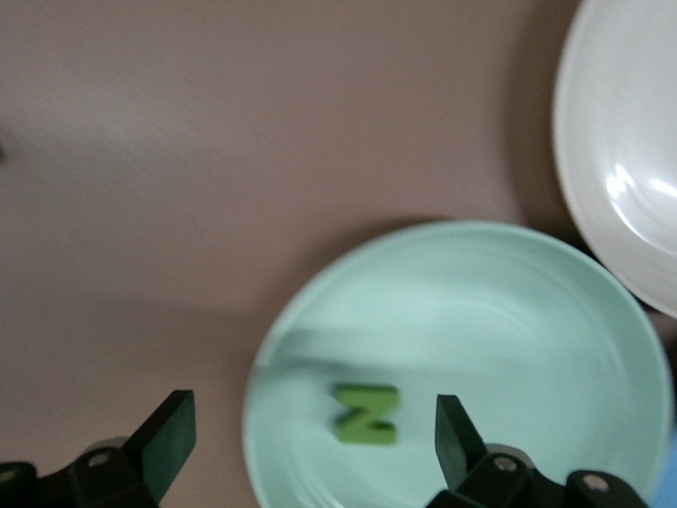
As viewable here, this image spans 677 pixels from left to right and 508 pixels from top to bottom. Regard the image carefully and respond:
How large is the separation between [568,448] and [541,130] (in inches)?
6.32

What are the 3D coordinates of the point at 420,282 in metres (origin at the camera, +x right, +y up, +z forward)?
(0.038, -0.011, 0.196)

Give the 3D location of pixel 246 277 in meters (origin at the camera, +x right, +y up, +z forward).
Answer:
(-0.046, -0.009, 0.201)

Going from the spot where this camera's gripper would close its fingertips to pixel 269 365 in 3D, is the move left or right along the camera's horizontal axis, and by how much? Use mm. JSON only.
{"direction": "left", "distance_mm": 23}

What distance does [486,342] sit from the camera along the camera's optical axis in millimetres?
204

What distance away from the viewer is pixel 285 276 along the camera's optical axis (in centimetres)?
20.1

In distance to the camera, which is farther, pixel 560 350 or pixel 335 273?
pixel 560 350

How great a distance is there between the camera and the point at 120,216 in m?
0.195

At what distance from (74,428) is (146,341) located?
0.204 feet

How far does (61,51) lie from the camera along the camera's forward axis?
18.2cm

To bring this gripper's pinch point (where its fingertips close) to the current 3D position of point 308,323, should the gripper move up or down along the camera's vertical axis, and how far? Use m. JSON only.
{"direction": "up", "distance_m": 0.032}

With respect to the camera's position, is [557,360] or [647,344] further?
[557,360]

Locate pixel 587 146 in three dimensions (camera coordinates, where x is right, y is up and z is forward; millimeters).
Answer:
(111, 50, 183)

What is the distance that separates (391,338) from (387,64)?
12.9 cm

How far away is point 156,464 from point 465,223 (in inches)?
5.64

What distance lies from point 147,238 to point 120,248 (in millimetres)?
14

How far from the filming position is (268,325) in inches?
8.07

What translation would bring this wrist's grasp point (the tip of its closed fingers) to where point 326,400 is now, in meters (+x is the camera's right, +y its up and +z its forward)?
(0.003, -0.009, 0.042)

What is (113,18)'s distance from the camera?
18.1 centimetres

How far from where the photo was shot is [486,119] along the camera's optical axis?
191 millimetres

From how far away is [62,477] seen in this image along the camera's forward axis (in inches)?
4.34

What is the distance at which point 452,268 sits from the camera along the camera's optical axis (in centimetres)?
19.3

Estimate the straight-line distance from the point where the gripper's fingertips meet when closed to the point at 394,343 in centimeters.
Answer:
5.7
